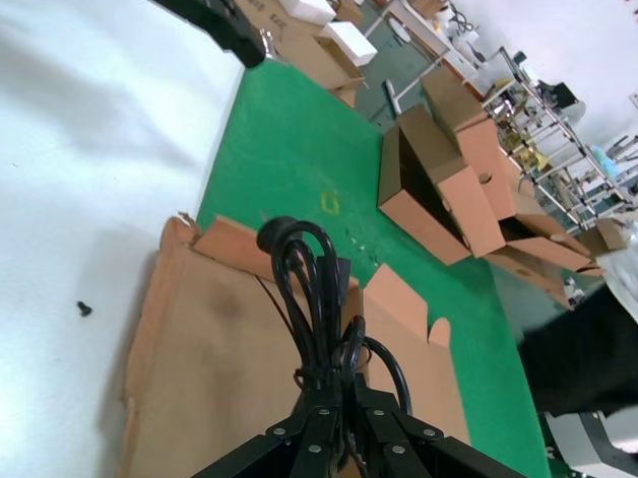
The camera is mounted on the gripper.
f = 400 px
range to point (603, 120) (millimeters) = 4743
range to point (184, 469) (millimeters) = 285
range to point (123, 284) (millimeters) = 333
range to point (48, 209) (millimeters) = 327
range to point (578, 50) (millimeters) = 4343
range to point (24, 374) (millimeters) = 260
